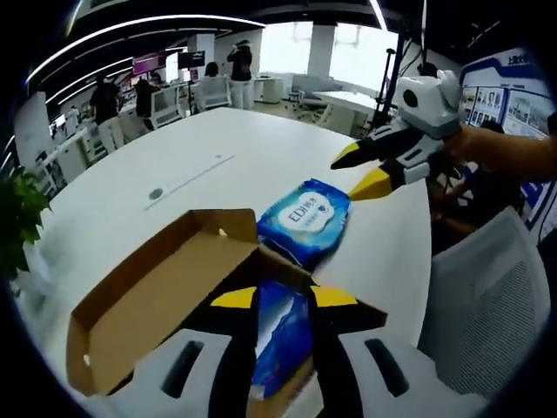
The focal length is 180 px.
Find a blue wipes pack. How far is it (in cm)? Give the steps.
Location: (302, 226)
Edge pixels: (277, 202), (339, 239)
Apparent size = sqrt((339 - 277)^2 + (239 - 202)^2) = 72 px
Physical size: about 12.1 cm
Depth = focal length * physical size / apparent size = 180 * 12.1 / 72 = 30.2 cm
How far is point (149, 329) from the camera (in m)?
0.111
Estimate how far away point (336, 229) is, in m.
0.292
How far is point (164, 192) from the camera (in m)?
0.369
